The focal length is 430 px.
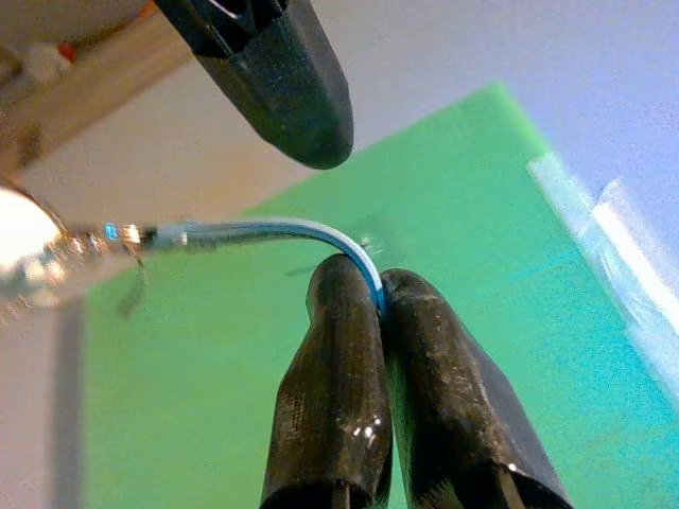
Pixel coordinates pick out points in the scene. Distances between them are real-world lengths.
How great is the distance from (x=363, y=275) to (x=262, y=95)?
50 mm

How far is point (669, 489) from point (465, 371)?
269mm

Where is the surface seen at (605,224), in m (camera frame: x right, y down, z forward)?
(0.198, -0.019, 0.314)

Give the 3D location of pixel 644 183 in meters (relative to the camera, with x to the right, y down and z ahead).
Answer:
(0.232, -0.049, 0.320)

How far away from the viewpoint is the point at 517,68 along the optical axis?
406 millimetres

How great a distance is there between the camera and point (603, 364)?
275mm

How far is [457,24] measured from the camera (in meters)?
0.455

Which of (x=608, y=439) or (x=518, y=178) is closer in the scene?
(x=608, y=439)

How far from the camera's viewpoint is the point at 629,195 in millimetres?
319

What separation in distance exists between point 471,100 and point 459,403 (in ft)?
1.306

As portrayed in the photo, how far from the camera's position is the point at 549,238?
32.2 centimetres

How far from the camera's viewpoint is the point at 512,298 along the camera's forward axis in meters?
0.312

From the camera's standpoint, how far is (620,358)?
0.896 feet

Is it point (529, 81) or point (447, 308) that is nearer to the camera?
point (447, 308)

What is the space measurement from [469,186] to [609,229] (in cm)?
10.8

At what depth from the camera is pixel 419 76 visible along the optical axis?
44.1 cm

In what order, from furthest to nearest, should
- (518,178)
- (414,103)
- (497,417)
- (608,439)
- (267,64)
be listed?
(414,103) → (518,178) → (608,439) → (267,64) → (497,417)

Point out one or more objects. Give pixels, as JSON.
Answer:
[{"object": "thin blue-white cord", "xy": [266, 229]}, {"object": "keys", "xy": [31, 260]}]
